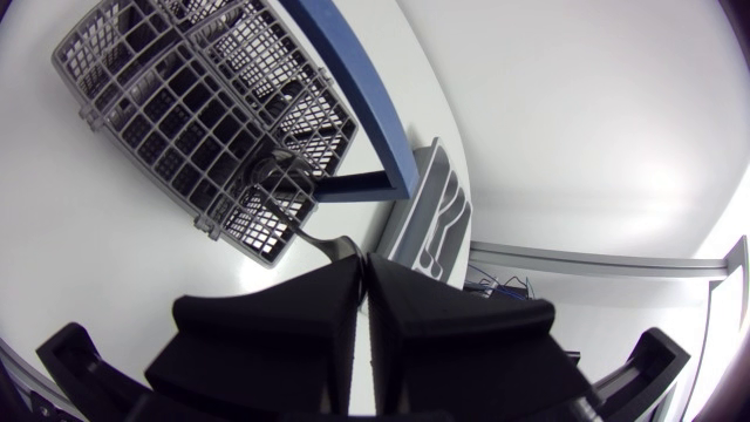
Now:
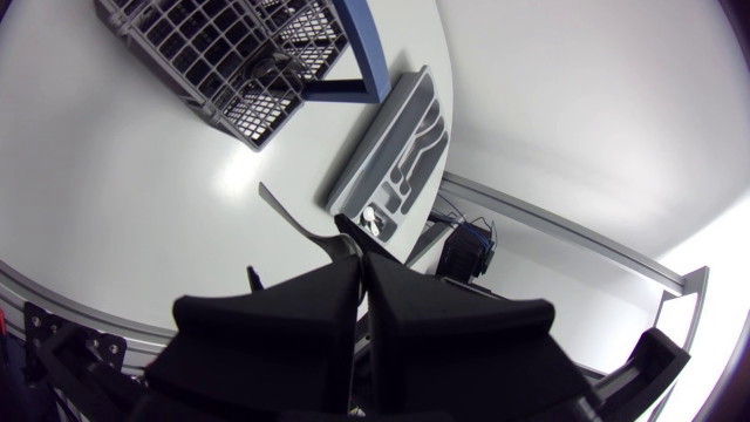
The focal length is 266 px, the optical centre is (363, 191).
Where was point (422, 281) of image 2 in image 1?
on the gripper
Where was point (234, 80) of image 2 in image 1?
[232, 186]
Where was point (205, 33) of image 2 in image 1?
[190, 131]
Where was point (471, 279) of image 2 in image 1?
hidden
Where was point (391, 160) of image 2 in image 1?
[419, 244]
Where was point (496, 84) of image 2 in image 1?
[506, 140]
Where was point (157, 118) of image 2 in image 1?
[156, 227]
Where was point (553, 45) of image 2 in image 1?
[554, 82]
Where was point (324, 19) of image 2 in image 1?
[325, 104]
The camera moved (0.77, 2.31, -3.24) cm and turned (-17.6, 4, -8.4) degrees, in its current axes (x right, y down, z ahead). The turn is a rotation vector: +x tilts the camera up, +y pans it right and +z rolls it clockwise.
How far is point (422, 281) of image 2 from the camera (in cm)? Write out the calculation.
Same point in image 1: it moves with the camera, so can't triangulate
Depth by eye: about 6.9 cm
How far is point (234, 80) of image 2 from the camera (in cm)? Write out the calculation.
Same point in image 1: (232, 186)
Lens distortion: too large to triangulate
Depth by eye: about 17.3 cm
